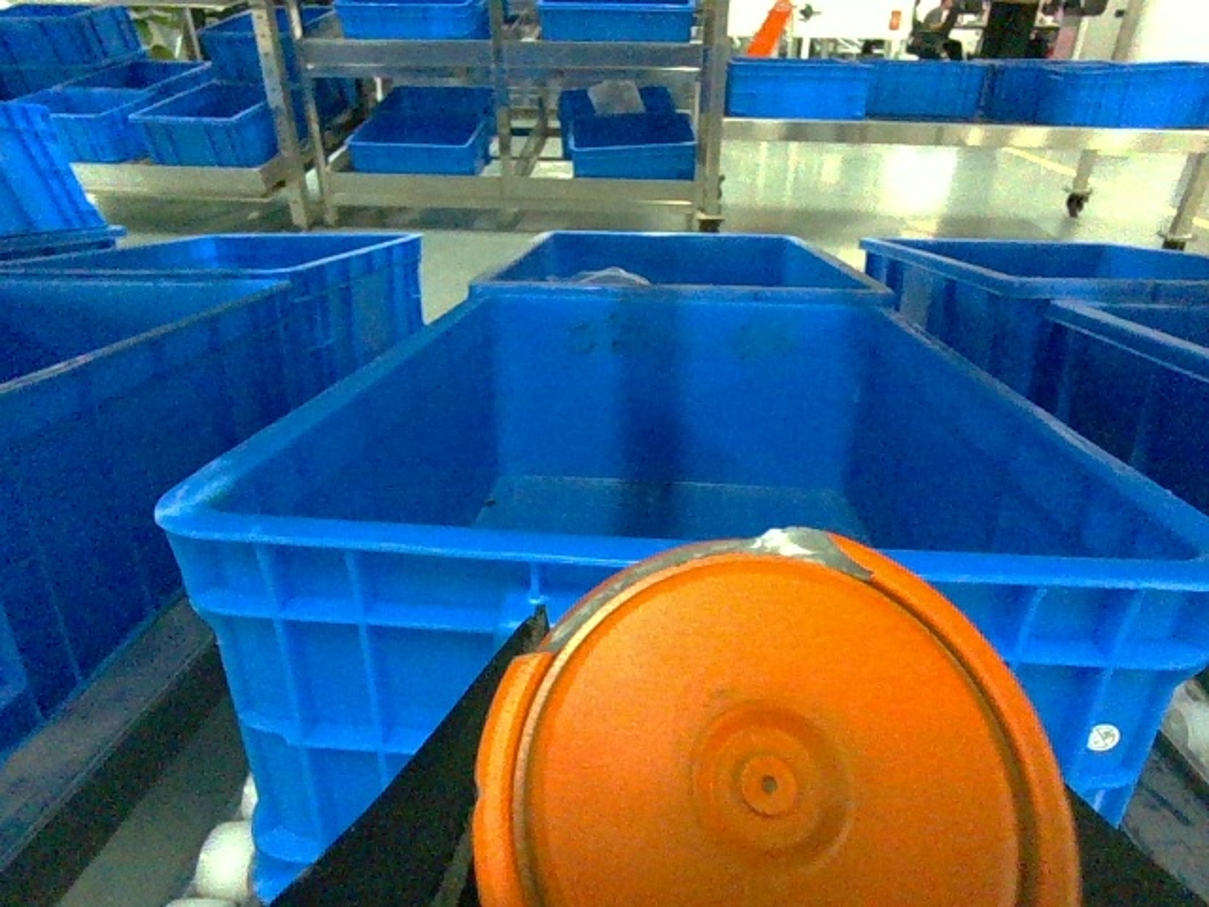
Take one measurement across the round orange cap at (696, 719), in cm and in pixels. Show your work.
Actual size ≈ 4.6 cm
Edges: (490, 719), (1036, 719)
Apparent size = 1036 - 490 = 546 px
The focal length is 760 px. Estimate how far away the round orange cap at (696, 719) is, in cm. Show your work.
Distance = focal length · actual size / apparent size = 760 · 4.6 / 546 = 6.4 cm
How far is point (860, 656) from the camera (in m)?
0.06
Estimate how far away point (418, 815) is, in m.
0.06
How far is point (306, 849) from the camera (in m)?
0.27
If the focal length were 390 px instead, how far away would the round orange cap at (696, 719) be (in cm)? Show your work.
Distance = focal length · actual size / apparent size = 390 · 4.6 / 546 = 3.3 cm
